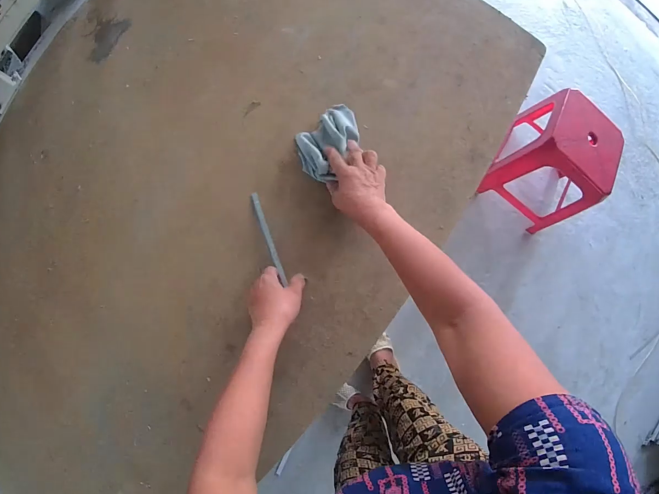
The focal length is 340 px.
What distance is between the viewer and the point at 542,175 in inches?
45.94

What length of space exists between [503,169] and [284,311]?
865 mm

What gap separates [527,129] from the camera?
3.779 feet

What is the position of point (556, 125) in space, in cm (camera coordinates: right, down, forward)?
(61.3, -31.5, 71.3)

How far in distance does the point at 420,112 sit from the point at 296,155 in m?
0.24

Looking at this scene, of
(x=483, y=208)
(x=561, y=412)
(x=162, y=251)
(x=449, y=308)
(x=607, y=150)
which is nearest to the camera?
(x=561, y=412)

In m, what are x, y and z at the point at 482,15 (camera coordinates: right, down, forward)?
(0.360, -0.542, 0.595)

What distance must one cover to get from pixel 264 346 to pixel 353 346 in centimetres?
20.1

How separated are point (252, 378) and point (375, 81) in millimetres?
542

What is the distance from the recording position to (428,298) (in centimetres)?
36.3

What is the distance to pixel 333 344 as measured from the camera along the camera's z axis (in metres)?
0.56

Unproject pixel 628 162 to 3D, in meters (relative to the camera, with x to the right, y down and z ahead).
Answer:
(1.595, -0.409, 1.223)

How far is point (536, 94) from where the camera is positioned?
1.21 metres

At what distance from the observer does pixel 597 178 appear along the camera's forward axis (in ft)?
2.32

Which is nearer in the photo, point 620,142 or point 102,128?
point 102,128

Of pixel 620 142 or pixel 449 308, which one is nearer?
pixel 449 308

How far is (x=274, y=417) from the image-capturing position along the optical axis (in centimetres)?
55.3

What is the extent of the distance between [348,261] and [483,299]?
0.30 meters

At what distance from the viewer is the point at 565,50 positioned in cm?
122.0

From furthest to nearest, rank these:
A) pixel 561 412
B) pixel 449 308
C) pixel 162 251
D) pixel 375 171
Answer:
pixel 162 251
pixel 375 171
pixel 449 308
pixel 561 412

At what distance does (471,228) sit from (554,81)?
35.58 inches

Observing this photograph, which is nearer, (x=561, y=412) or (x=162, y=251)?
(x=561, y=412)

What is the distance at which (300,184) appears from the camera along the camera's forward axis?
57.8 cm
